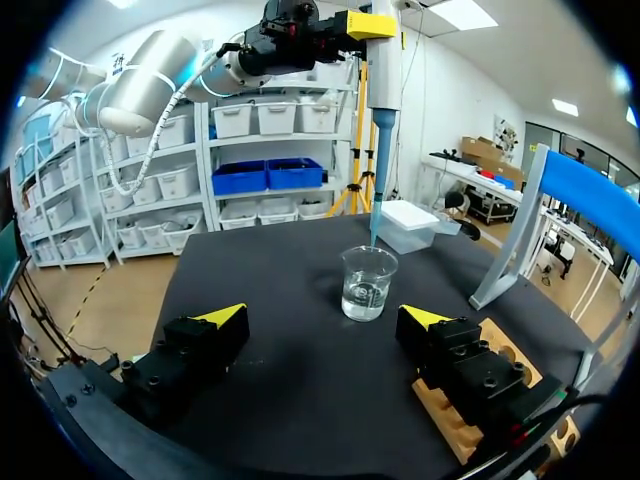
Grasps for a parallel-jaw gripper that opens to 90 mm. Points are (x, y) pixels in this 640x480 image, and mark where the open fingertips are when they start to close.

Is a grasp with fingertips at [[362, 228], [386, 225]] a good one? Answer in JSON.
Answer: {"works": true}

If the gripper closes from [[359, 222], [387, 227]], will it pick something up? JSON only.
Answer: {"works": true}

